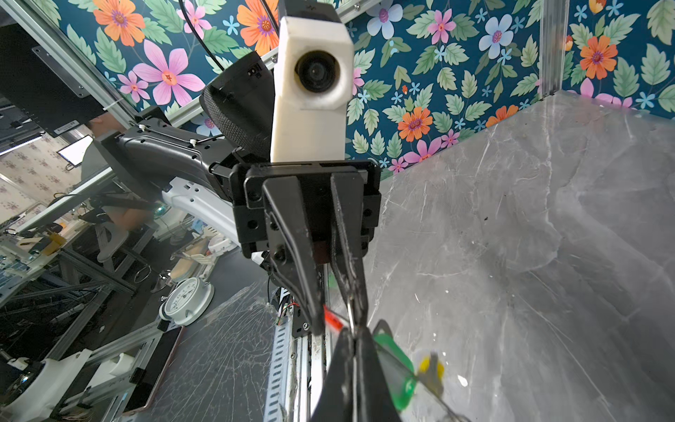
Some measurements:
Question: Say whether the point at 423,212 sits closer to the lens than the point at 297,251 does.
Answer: No

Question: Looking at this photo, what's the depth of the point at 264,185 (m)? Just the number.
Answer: 0.134

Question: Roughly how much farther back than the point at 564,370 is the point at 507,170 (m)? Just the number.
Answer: 0.248

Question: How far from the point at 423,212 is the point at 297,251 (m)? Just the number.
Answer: 0.476

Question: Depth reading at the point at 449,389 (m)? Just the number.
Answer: 0.314

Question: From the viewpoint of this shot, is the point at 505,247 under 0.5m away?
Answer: Yes

